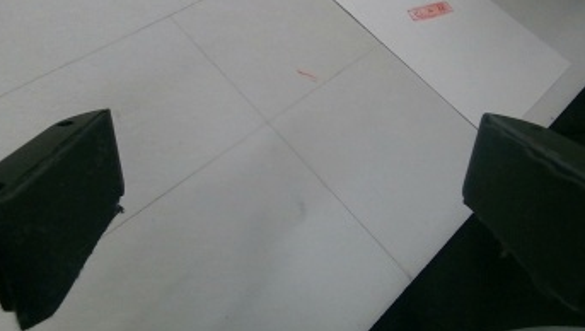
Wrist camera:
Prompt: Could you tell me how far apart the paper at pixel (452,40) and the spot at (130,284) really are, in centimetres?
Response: 24.7 cm

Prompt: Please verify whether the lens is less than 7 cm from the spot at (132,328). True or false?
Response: False

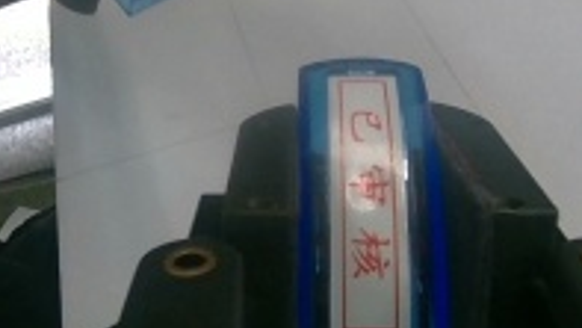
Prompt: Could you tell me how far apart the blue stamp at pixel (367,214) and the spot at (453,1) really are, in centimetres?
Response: 28.9 cm

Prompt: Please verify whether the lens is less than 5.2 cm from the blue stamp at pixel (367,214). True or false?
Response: False

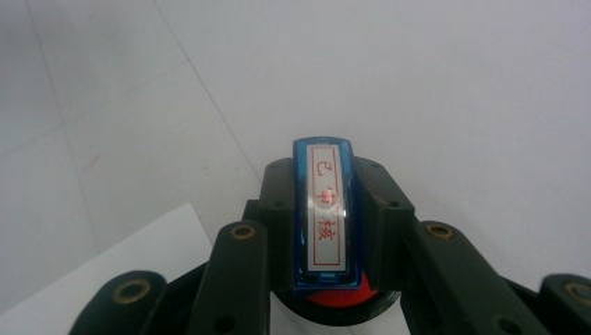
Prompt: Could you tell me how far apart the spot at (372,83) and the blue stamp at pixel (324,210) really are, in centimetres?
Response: 12.2 cm

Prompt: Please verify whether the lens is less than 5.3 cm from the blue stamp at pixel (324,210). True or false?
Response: False

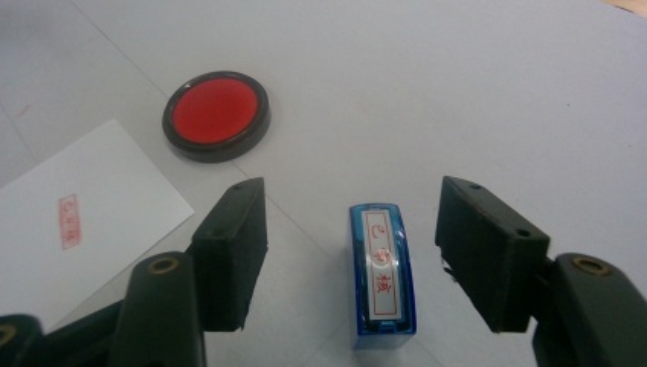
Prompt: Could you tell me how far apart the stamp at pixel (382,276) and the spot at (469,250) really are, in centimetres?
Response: 3.5 cm

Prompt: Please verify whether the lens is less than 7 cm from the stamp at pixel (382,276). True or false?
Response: False

